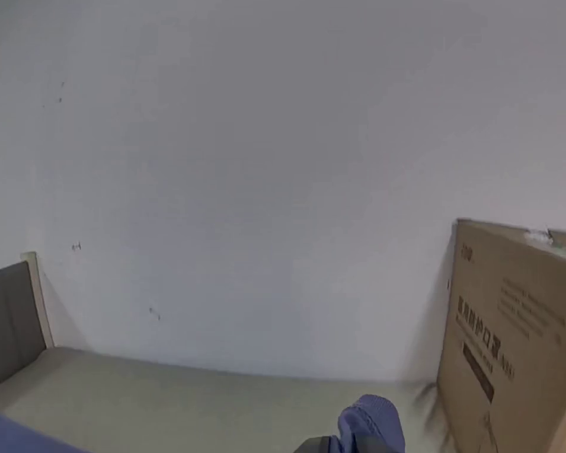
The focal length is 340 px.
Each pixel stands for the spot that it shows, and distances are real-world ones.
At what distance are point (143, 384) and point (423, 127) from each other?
110.2 cm

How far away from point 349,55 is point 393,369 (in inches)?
36.54

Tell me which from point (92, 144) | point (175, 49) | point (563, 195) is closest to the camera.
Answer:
point (563, 195)

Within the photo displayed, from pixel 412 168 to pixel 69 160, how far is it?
3.792ft

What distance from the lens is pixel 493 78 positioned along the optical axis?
0.776m

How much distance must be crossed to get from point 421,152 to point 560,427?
2.421 ft

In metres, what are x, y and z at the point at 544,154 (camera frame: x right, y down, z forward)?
(0.724, -0.247, 0.761)

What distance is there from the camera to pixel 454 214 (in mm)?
843

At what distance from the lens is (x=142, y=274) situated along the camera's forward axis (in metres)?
1.066

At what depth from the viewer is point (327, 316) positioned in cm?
94.6

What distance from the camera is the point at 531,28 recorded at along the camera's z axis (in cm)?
72.2

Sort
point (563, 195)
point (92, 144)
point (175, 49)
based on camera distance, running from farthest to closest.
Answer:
1. point (92, 144)
2. point (175, 49)
3. point (563, 195)

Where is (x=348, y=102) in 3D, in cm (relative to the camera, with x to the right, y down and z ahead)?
(16.4, -34.1, 87.8)

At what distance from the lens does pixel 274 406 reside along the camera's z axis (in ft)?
2.646

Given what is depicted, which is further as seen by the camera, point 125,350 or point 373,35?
point 125,350

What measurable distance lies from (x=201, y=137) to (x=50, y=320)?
0.990m

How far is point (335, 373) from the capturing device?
958 mm

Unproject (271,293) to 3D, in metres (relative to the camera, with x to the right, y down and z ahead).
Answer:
(-0.037, 0.193, 0.975)

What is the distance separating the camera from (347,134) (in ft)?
2.912

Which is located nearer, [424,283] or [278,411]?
[278,411]

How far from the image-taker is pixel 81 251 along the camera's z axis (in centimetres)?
111.8

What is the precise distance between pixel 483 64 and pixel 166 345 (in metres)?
1.317

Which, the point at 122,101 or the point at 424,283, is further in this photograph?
the point at 122,101
